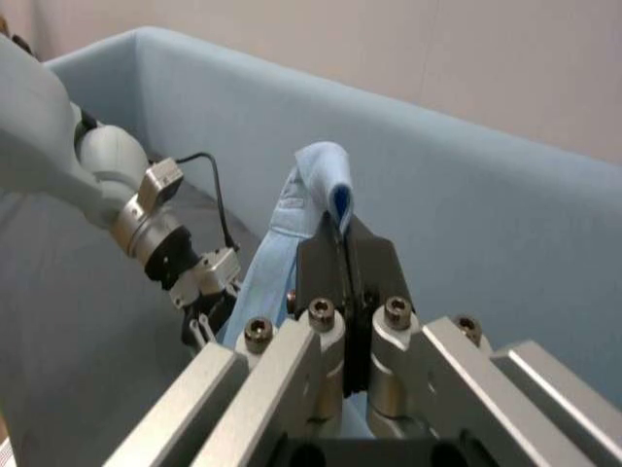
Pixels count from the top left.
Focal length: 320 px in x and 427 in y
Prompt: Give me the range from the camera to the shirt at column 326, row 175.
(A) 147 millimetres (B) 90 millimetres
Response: A

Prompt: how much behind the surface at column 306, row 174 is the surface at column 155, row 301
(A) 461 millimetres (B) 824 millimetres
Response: A

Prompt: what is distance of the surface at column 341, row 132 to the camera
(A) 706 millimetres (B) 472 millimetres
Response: A

